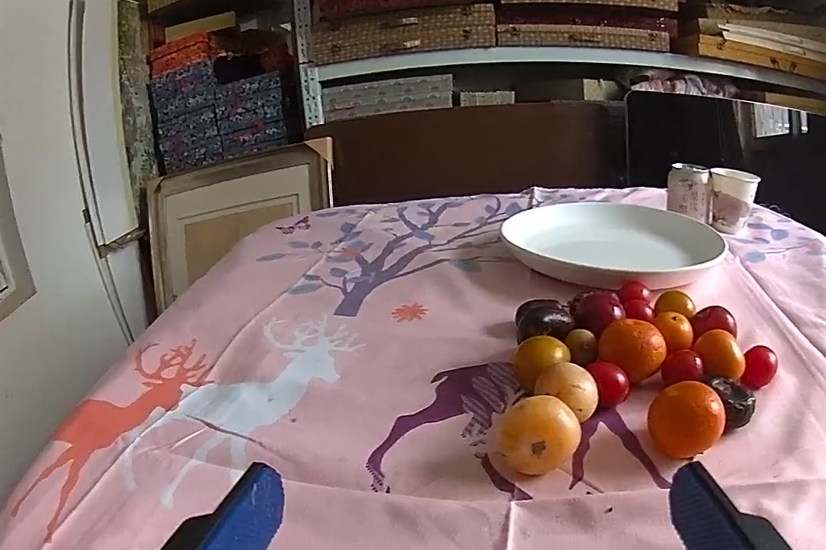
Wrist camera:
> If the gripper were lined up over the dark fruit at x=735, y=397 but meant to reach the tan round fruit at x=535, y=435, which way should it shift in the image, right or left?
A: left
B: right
A
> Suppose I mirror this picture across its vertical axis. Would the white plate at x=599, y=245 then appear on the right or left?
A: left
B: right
A
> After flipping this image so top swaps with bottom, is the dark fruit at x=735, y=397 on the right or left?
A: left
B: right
B
